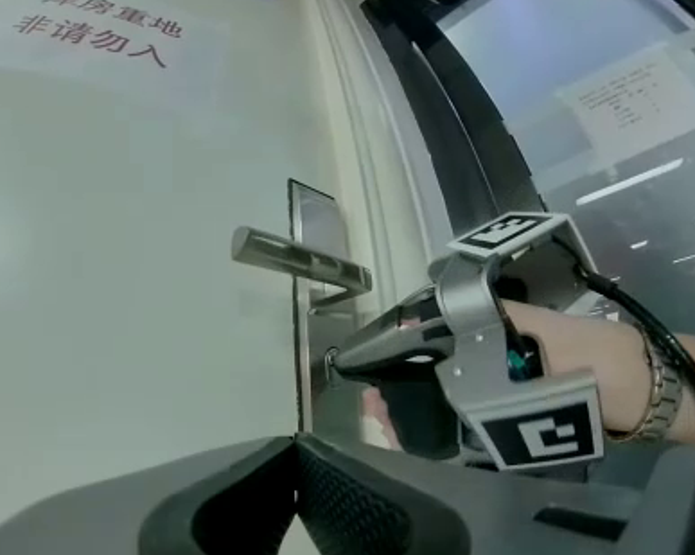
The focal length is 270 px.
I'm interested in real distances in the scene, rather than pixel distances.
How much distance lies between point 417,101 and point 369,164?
489mm

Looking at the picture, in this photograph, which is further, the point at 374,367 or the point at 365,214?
the point at 365,214

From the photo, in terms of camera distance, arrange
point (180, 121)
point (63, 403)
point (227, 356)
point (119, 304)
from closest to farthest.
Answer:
point (63, 403) → point (119, 304) → point (227, 356) → point (180, 121)

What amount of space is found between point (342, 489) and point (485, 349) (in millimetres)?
97

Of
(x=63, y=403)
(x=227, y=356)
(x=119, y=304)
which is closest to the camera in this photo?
(x=63, y=403)

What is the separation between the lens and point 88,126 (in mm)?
146

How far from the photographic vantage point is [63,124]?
130mm

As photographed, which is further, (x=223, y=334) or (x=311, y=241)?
(x=311, y=241)

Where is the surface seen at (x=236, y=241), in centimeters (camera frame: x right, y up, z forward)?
(-6.7, 2.3, 15.6)

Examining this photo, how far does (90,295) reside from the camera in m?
0.126

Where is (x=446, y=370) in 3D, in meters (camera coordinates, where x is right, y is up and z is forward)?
(0.052, -0.047, 0.135)

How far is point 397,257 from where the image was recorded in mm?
335

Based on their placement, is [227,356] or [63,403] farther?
[227,356]

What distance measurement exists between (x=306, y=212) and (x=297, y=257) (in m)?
0.127

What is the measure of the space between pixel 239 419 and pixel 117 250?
15.5cm

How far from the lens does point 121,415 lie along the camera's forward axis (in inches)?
4.65

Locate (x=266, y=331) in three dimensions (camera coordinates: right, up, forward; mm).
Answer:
(-67, -45, 217)

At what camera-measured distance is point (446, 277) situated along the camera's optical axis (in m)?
0.157

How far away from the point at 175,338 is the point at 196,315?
0.079 ft

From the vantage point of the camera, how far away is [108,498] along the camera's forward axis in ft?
0.127

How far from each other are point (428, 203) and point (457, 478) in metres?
0.473

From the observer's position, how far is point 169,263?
17.3 cm

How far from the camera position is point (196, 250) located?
0.630 feet
